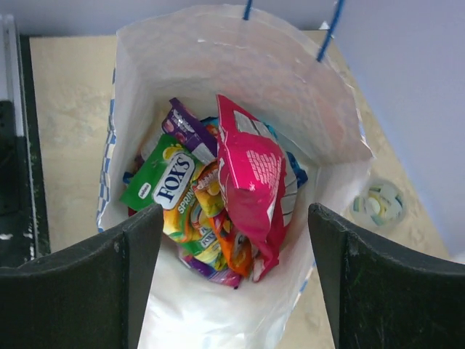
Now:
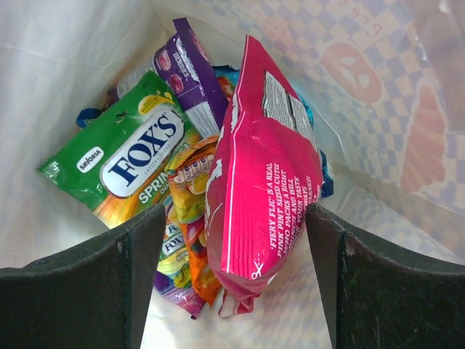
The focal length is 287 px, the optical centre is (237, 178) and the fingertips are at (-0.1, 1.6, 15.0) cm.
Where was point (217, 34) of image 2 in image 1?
[198, 101]
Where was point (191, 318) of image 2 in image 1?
[234, 289]
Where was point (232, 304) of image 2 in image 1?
[259, 263]
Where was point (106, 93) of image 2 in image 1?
[134, 160]
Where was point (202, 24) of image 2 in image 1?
[186, 98]
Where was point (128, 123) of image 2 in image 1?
[160, 166]
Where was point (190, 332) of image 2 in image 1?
[236, 296]
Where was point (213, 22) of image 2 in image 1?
[194, 95]
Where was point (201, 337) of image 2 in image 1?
[245, 296]
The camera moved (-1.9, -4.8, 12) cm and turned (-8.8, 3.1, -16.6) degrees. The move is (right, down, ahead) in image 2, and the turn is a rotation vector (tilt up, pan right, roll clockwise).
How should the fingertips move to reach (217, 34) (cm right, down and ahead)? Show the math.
Same point in image 1: (198, 101)
Lens distortion: small
Without the rotation = (198, 101) rotated by (8.8, -3.1, 16.6) degrees = (211, 40)
Disparity in x = 211 − 217 = -6 px, too small to triangulate
Depth by eye ≈ 27.1 cm
Right of the camera = (x − centre x) × depth / focal length = (217 − 237) × 27.1 / 287 = -1.9 cm
Down from the camera = (y − centre y) × depth / focal length = (34 − 178) × 27.1 / 287 = -13.6 cm
Offset = (right, down, depth) − fingertips = (-1.9, -13.6, 27.1) − (-0.1, 1.6, 15.0) = (-1.8, -15.2, 12.1) cm
Between the fingers? no
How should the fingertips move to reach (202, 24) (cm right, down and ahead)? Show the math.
Same point in image 1: (186, 98)
Lens distortion: small, but the parallax is too slight for a reliable depth
Depth by eye ≈ 26.5 cm
Right of the camera ≈ -3.3 cm
Down from the camera ≈ -14.4 cm
Offset = (right, down, depth) − fingertips = (-3.3, -14.4, 26.5) − (-0.1, 1.6, 15.0) = (-3.2, -16.0, 11.5) cm
Between the fingers? no
